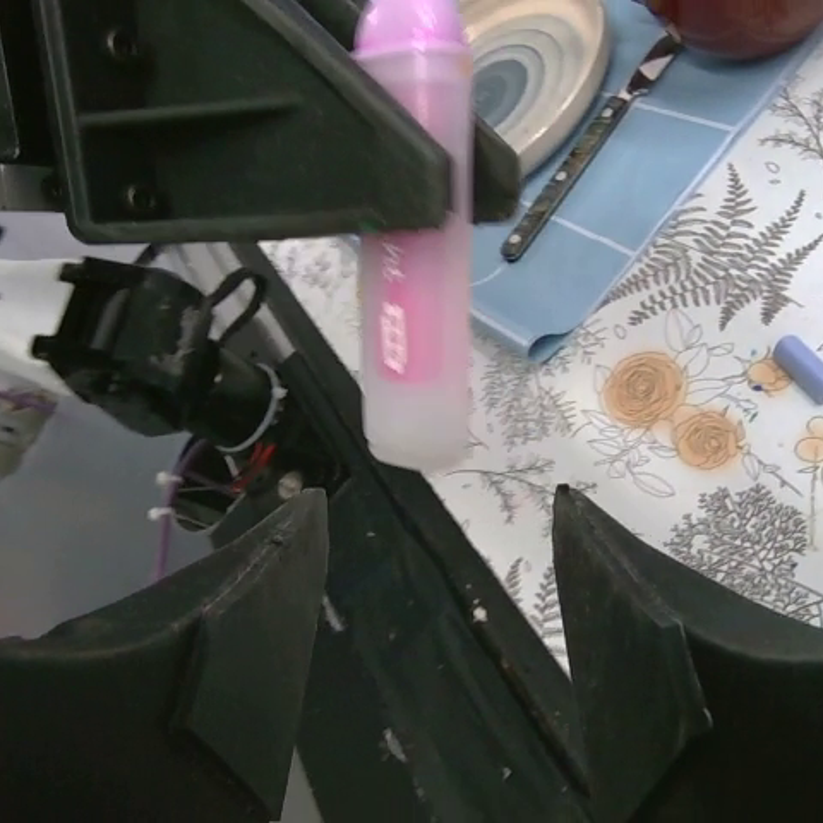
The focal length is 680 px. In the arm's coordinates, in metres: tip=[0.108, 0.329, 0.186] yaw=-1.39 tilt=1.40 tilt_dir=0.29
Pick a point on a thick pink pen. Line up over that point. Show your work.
Thick pink pen: pixel (408, 42)
Where the gripper would land: (440, 505)
Gap right in the image ≈ 0.035 m (measured parallel to the ground, though from here the point appears left of the landing spot)
Gap up in the image ≈ 0.056 m
Image right, in the arm's axes = (cos(yaw), sin(yaw)) = (cos(-1.39), sin(-1.39)) = (0.180, -0.984)
Image up, in the arm's axes = (-sin(yaw), cos(yaw)) = (0.984, 0.180)
Move = gap right × image right + gap up × image up = 0.035 × (0.180, -0.984) + 0.056 × (0.984, 0.180) = (0.061, -0.024) m
New position = tip + move = (0.108, 0.329) + (0.061, -0.024) = (0.169, 0.305) m
Length of the move = √(0.061² + (-0.024)²) = 0.066 m
Already lined up (within 0.02 m)? 0.066 ≥ 0.02, so no
